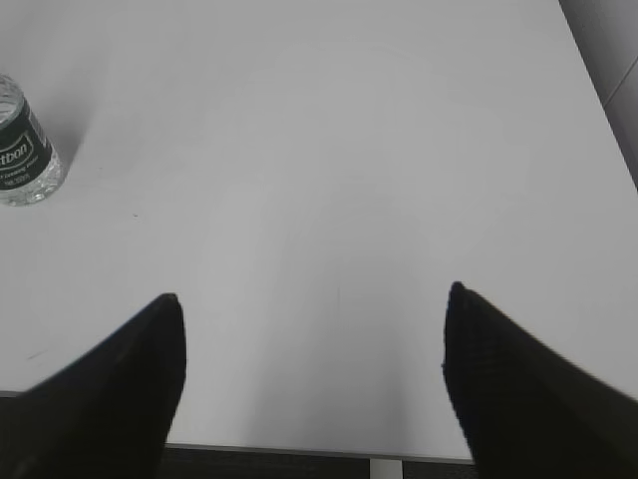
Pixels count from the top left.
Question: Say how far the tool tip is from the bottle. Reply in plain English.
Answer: The fingertips are 32.6 centimeters from the bottle.

